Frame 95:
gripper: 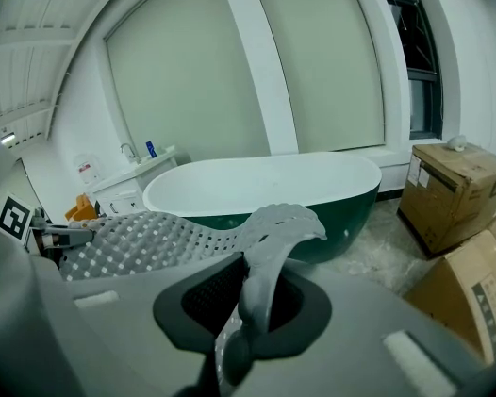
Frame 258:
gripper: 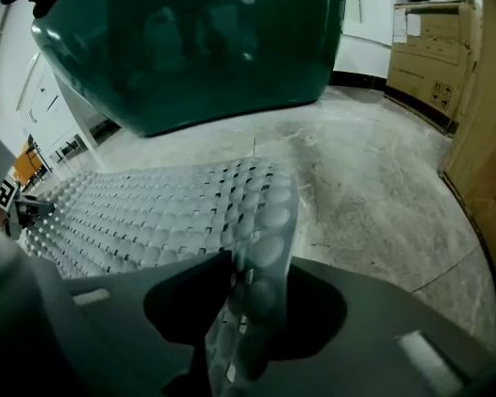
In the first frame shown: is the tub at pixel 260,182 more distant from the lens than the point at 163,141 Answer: No.
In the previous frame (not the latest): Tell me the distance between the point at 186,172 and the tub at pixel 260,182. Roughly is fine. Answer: 52 cm.
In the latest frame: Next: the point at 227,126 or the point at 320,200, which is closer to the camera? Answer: The point at 320,200.
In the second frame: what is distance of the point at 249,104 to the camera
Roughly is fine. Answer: 36 cm.
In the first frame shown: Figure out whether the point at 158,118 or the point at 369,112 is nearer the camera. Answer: The point at 369,112.
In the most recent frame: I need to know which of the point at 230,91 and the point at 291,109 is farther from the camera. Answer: The point at 291,109.
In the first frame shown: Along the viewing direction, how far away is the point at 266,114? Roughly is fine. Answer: 82 cm.
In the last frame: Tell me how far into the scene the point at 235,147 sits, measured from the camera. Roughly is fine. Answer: 28 cm.
